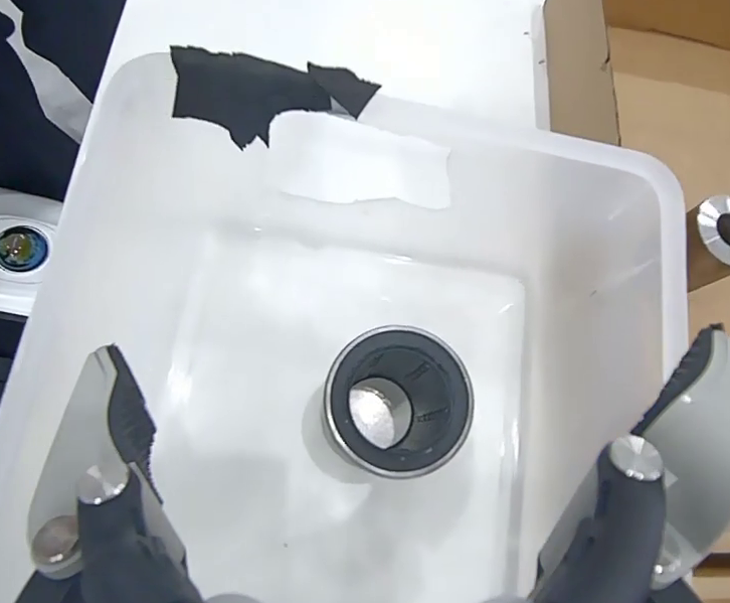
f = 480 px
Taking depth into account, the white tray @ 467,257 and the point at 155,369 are 15.8 cm apart.
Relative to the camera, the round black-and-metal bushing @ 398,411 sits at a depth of 22.1 cm.
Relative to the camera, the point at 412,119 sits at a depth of 16.1 cm.
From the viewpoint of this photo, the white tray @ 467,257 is 24.6 cm away.
